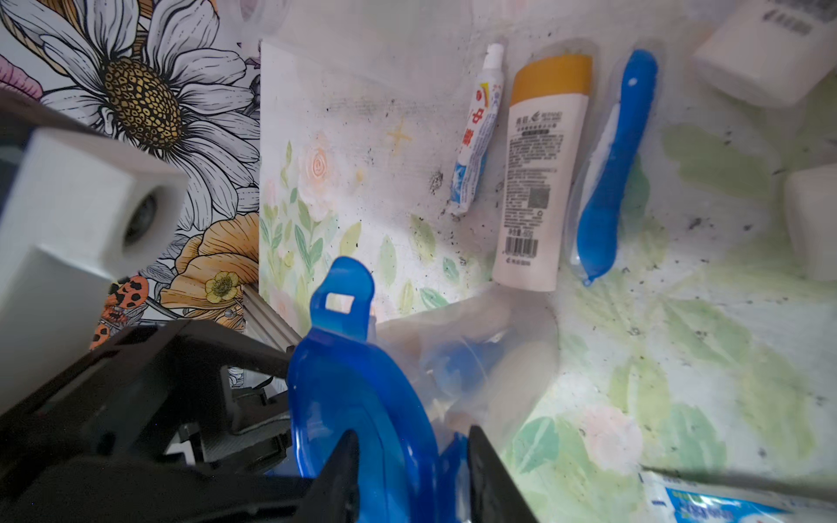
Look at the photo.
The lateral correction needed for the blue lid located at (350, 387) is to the left.
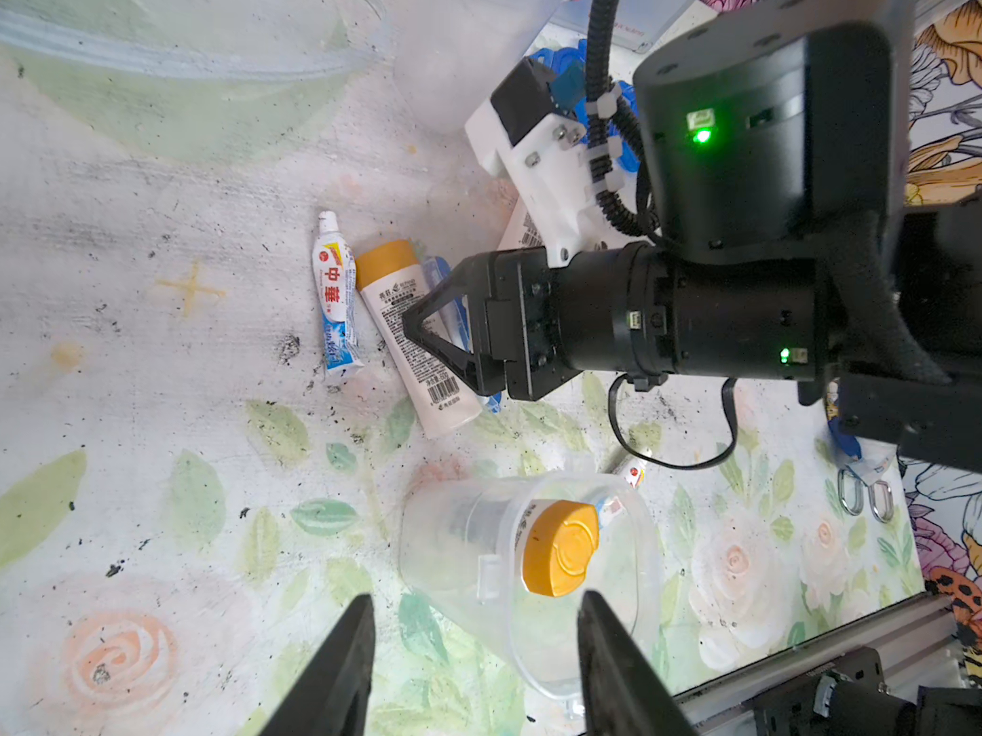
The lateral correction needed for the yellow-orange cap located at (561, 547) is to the right.
